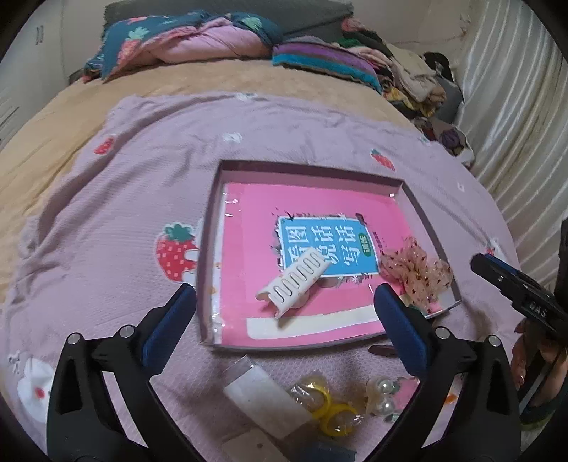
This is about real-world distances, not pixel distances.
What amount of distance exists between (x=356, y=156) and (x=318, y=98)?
347mm

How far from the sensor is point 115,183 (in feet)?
0.78

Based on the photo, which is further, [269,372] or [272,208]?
[272,208]

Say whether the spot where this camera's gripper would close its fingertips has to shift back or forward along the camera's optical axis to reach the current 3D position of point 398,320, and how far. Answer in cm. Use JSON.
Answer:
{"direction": "back", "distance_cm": 5.0}

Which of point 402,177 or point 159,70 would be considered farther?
point 159,70

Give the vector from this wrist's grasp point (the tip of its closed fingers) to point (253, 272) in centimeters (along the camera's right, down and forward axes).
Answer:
(-3.1, 1.2, 9.2)

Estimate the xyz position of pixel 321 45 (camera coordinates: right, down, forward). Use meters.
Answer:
(0.195, -0.939, 0.833)

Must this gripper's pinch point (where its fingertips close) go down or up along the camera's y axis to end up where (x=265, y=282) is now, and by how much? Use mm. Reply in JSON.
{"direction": "down", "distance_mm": 22}

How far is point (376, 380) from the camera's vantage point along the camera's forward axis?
163 mm

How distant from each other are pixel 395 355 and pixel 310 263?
146mm

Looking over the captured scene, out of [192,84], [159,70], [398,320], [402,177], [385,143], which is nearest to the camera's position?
[398,320]

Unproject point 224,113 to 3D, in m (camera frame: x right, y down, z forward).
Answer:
(-0.124, -0.238, 0.406)

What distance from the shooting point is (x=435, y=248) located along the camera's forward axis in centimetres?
26.2

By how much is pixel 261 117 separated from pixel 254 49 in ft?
2.70

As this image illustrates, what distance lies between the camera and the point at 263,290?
0.18 meters

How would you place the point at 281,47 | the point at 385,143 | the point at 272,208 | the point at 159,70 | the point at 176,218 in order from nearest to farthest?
the point at 176,218, the point at 272,208, the point at 385,143, the point at 159,70, the point at 281,47

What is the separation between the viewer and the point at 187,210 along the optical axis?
254mm

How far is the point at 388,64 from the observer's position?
45.25 inches

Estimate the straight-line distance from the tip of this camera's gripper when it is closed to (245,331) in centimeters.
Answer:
8.8

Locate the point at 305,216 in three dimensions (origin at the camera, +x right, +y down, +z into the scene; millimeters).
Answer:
(29, -13, 284)

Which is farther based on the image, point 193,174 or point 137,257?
point 193,174

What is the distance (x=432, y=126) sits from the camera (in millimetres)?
1227

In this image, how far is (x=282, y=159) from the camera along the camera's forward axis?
342 millimetres

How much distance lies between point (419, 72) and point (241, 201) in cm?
180.8

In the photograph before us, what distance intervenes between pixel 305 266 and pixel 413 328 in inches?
5.11

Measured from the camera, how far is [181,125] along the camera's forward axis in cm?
35.6

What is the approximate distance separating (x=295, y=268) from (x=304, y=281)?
15mm
